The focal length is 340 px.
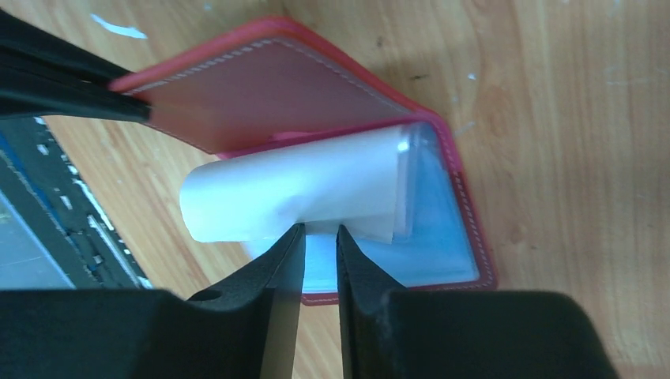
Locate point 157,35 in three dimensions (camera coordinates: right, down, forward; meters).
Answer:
(-0.081, -0.071, 0.156)

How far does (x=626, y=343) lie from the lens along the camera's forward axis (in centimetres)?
13.5

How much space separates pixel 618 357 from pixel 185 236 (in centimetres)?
23.2

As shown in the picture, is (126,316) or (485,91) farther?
(485,91)

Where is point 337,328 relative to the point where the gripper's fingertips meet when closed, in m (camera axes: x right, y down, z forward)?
(0.009, 0.065, 0.054)

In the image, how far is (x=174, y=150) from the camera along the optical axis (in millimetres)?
187

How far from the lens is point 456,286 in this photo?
15.2cm

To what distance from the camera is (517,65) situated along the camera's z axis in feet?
0.350

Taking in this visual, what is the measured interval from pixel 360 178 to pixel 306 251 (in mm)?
52

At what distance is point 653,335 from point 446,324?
156 millimetres

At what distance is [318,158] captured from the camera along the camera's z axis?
0.127 meters

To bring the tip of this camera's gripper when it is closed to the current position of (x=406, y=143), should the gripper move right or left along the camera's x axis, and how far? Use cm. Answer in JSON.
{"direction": "right", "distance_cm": 3.1}

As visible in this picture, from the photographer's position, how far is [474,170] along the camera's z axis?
12.8 cm

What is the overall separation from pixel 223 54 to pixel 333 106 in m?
0.042

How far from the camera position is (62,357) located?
3.0 centimetres

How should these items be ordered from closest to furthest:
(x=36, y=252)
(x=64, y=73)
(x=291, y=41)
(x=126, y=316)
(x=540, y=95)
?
1. (x=126, y=316)
2. (x=291, y=41)
3. (x=64, y=73)
4. (x=540, y=95)
5. (x=36, y=252)

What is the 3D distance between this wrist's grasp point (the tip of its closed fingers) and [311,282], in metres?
0.043

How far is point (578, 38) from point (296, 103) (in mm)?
85

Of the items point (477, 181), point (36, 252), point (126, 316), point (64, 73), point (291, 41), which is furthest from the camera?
point (36, 252)

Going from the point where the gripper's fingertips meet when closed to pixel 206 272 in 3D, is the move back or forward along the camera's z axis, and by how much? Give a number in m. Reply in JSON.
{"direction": "forward", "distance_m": 0.081}

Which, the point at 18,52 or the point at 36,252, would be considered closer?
the point at 18,52

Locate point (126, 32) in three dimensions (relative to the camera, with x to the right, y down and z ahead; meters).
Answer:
(-0.099, -0.075, 0.162)

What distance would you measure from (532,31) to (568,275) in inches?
3.66

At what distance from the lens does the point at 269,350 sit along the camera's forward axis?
0.076m

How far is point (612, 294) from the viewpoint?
0.129 m

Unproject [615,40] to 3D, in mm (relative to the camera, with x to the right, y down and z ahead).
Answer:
(80, -41, 95)
